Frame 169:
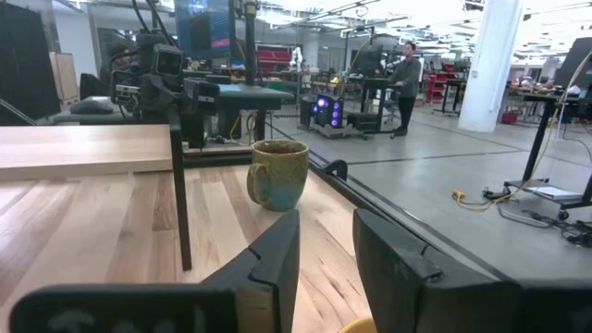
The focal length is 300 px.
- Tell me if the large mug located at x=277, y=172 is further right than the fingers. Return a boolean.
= false
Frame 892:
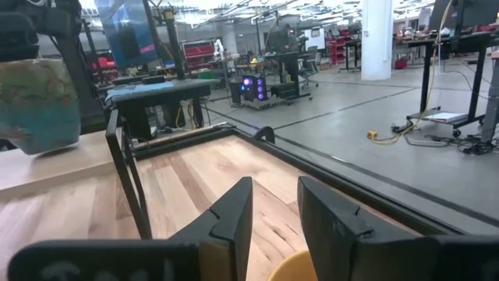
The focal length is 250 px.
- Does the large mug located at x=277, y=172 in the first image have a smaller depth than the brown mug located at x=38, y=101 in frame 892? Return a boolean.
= false
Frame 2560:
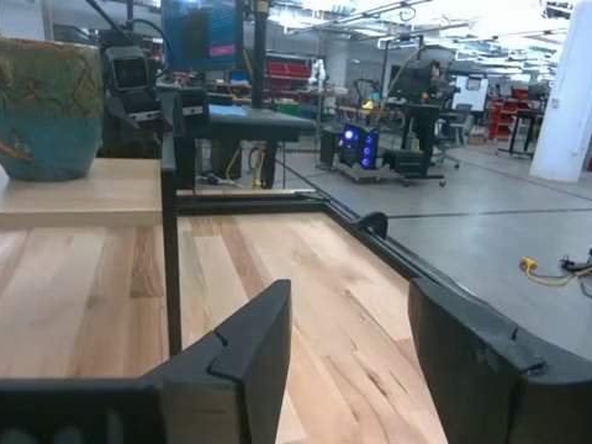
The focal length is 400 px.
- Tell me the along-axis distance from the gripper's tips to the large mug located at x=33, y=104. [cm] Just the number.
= 21.3
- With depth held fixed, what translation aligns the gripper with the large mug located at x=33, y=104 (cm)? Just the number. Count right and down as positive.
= -22.0, -3.5
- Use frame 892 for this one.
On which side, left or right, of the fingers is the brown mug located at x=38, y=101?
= left
